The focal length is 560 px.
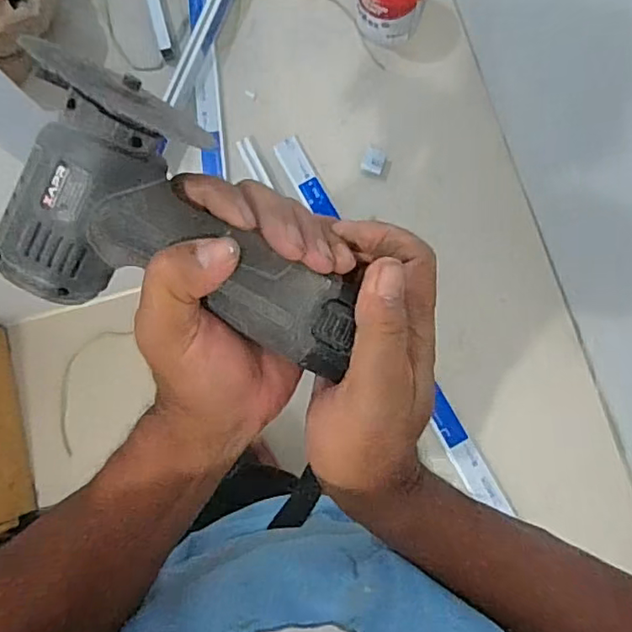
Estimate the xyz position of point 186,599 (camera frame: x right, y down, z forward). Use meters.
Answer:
(-0.069, 0.150, 0.305)

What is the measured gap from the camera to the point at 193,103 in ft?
4.73

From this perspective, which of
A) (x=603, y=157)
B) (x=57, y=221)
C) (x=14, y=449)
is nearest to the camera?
(x=57, y=221)

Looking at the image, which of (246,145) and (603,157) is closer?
(603,157)

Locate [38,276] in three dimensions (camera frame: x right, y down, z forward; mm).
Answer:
(-128, -19, 258)

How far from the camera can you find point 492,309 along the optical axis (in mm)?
1406

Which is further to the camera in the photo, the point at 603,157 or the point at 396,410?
the point at 603,157

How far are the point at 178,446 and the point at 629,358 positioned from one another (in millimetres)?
1129

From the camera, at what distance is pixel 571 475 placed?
129.5 cm

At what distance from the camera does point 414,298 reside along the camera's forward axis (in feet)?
0.94

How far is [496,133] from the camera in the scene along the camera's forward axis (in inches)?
56.66

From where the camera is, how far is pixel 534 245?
1379mm

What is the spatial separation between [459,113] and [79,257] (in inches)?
54.79

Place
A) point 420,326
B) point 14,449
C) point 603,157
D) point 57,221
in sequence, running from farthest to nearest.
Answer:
point 14,449
point 603,157
point 420,326
point 57,221

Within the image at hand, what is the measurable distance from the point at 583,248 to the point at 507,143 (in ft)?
1.14

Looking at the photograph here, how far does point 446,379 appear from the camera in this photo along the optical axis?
1436 millimetres

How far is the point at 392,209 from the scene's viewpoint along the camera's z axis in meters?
1.48

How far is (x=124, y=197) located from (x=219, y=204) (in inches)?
1.85

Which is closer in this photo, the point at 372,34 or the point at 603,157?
the point at 603,157

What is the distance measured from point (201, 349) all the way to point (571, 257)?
1.25m

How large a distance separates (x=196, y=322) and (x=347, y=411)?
0.08m

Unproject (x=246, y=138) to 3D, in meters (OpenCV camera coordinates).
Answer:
(-0.177, -0.452, 1.406)

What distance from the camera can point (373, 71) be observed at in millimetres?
1477
